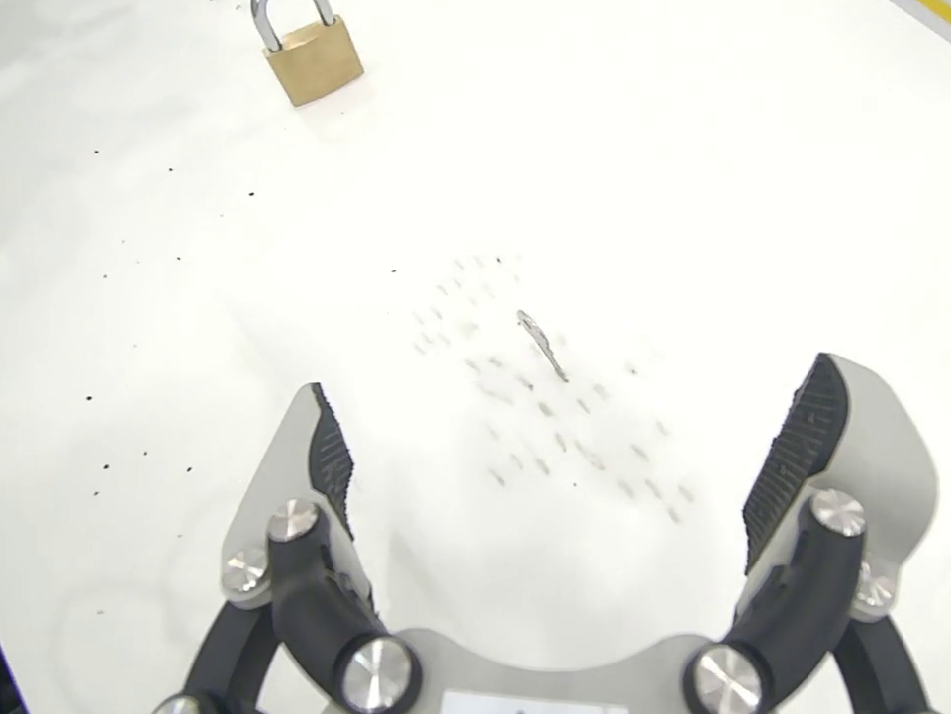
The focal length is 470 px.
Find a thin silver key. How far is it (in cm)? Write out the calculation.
Location: (542, 346)
Endpoints: (518, 310), (566, 375)
Size in the image = sqrt((566 - 518)^2 + (375 - 310)^2) = 81 px
Actual size: about 3.7 cm
Distance from the camera = focal length * actual size / size in the image = 470 * 3.7 / 81 = 21.5 cm
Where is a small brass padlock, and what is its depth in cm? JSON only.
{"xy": [310, 53], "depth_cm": 23.8}
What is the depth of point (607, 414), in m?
0.197
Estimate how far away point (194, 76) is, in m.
0.266
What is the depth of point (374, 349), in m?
0.206
